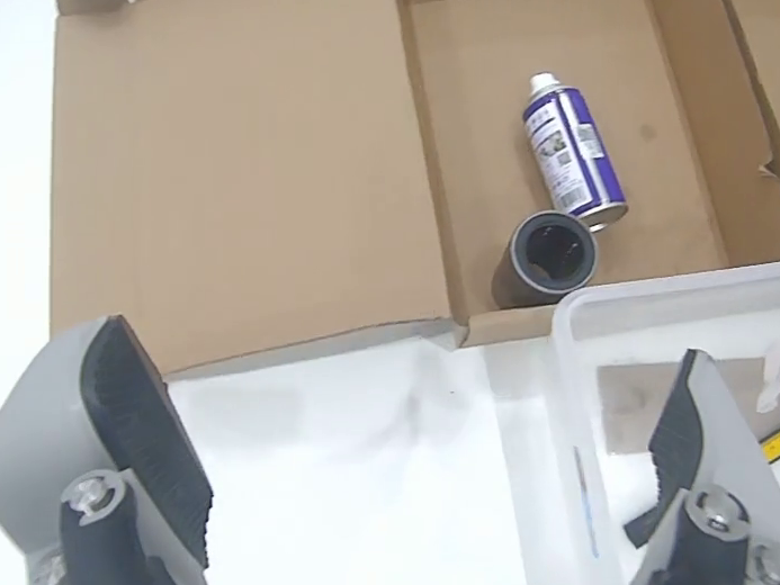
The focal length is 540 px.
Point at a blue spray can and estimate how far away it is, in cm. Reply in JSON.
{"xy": [563, 134], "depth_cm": 35.3}
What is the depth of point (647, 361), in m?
0.363
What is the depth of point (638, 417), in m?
0.355
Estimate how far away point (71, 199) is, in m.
0.379
